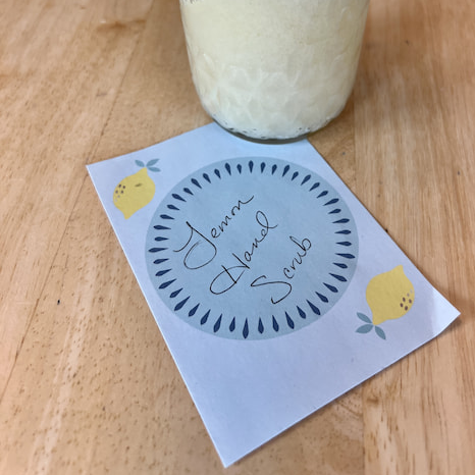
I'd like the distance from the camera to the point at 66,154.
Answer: Roughly 27.6 centimetres from the viewpoint.
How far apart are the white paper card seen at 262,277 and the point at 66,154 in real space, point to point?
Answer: I'd say 9.0 centimetres.
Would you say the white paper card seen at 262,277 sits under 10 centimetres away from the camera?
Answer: No
